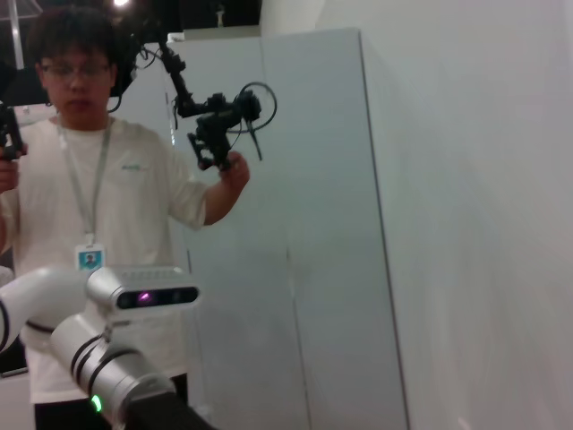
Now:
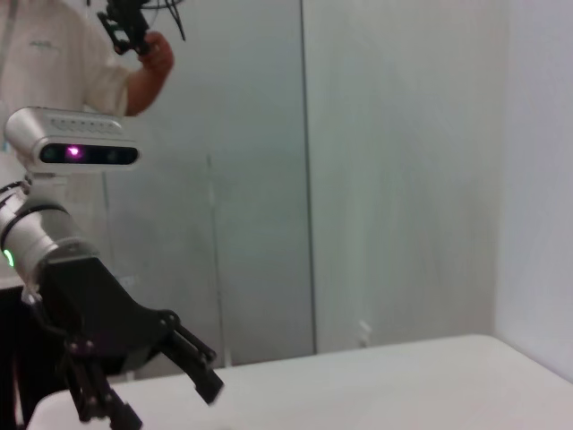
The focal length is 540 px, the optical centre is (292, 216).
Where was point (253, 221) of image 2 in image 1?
[334, 309]
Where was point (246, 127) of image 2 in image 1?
[320, 217]
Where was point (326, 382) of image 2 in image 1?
out of view
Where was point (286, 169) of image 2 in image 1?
[362, 254]
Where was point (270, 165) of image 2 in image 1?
[346, 251]
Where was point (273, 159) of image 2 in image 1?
[348, 246]
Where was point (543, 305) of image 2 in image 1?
out of view
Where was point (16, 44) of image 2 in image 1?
[110, 169]
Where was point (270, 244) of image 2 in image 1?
[353, 330]
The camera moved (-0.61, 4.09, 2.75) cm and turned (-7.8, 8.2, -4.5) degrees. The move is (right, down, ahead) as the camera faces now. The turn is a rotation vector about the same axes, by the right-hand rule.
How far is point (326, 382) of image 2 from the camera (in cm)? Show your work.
In image 1: out of view, so can't triangulate
Estimated depth ≈ 66.4 cm
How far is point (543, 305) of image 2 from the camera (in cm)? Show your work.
In image 1: out of view, so can't triangulate
Estimated depth ≈ 67.9 cm
